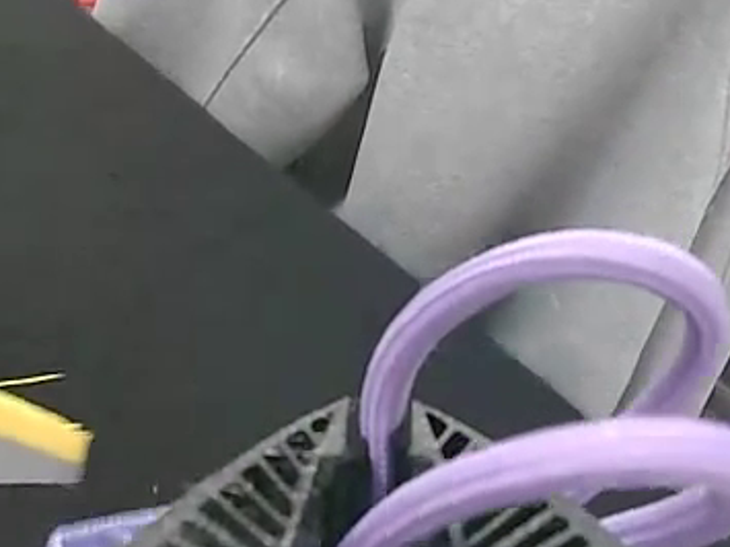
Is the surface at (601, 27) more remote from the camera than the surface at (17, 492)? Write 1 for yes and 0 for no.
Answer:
1
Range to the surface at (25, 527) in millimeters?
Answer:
411
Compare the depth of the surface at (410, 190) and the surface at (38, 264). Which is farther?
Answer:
surface at (410, 190)
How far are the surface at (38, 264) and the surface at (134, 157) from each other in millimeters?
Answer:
103
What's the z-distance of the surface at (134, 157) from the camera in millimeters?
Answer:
577
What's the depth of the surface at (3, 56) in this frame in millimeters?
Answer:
603
